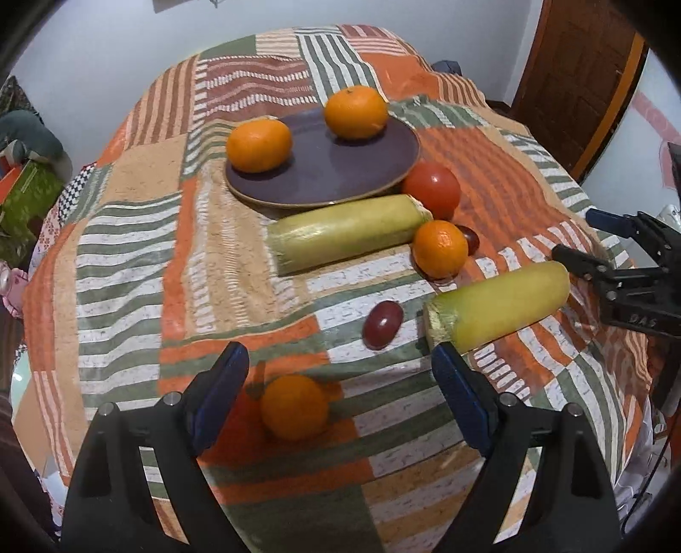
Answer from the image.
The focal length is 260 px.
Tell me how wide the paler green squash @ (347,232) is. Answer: Around 3.7 centimeters, I'd say.
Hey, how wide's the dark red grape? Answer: It measures about 2.0 centimeters.
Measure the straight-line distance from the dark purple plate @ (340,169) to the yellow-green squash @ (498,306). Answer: About 17.5 centimeters, straight-line.
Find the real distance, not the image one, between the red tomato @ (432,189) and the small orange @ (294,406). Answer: Looks like 16.5 centimeters.
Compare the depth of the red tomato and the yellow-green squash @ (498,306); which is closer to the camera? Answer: I'd say the yellow-green squash.
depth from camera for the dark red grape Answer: 13.8 centimeters from the camera.
